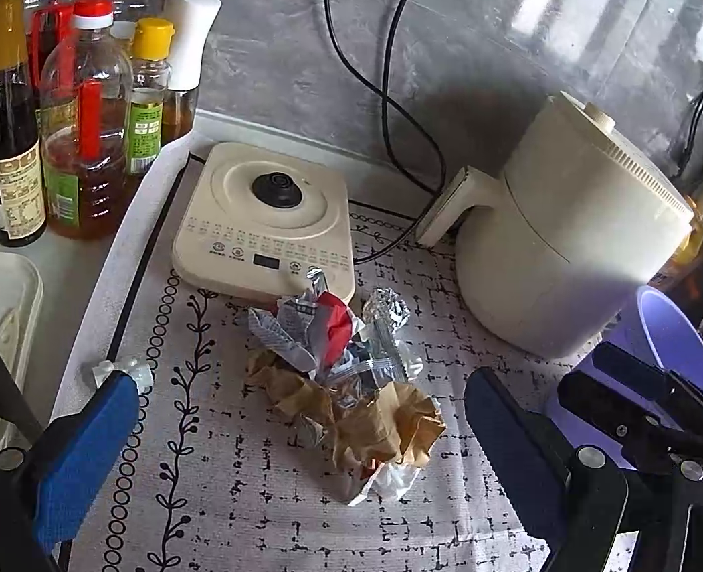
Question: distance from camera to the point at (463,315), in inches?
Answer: Close to 18.6 inches.

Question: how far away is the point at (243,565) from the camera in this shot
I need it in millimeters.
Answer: Roughly 219 millimeters from the viewpoint.

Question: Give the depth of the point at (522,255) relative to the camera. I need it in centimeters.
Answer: Depth: 39.9 centimeters.

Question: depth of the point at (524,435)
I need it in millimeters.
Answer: About 86 millimeters from the camera.

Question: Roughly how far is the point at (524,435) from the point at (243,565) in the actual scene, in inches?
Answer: About 8.9 inches, straight-line.

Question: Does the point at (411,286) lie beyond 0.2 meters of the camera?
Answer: yes

